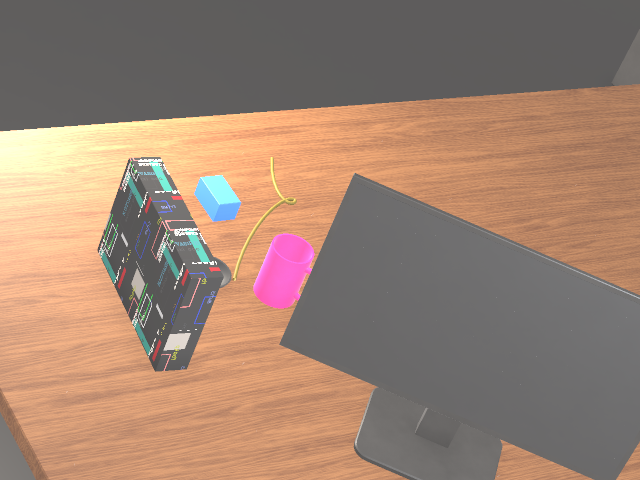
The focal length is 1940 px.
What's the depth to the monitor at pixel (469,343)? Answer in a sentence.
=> The monitor at pixel (469,343) sits about 9.3 feet away.
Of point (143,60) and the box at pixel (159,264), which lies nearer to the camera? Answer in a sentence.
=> The box at pixel (159,264) sits closer.
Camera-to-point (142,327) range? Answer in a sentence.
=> Point (142,327) sits about 9.6 feet away.
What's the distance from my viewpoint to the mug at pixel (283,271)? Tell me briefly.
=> 10.0 feet.
